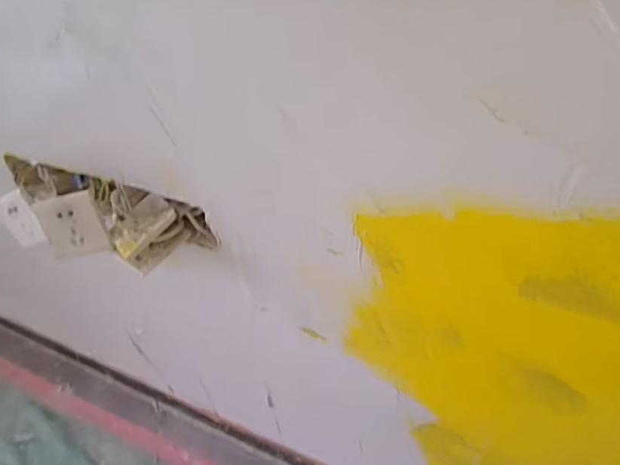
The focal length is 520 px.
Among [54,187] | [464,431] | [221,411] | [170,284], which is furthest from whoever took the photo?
[221,411]

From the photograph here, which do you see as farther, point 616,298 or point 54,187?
point 54,187

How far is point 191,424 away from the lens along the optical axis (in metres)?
1.147

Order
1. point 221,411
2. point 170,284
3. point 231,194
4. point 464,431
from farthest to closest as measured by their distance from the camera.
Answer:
point 221,411 → point 170,284 → point 464,431 → point 231,194

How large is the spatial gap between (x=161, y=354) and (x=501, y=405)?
679mm

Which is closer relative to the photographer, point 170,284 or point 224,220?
point 224,220

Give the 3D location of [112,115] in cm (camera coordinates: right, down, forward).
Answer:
(-24.5, -14.6, 65.5)

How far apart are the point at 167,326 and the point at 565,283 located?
2.446ft

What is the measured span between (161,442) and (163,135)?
0.774 metres

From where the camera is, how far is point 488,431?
0.663 m

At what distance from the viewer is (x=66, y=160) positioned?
2.524ft

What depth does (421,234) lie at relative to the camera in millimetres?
508

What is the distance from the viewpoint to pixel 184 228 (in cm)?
72.1

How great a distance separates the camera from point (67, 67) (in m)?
0.647

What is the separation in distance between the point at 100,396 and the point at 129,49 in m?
0.926

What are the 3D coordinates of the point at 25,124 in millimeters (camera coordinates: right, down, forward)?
(-743, -283, 1388)

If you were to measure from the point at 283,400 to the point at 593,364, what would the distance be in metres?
0.571

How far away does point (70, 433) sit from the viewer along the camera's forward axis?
117.4 cm

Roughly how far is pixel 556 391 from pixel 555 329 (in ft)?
0.336

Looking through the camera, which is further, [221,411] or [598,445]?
[221,411]

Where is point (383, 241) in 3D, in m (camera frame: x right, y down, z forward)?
(0.077, 0.009, 0.543)

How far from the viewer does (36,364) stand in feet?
4.338

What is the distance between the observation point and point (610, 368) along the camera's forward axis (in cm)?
48.9
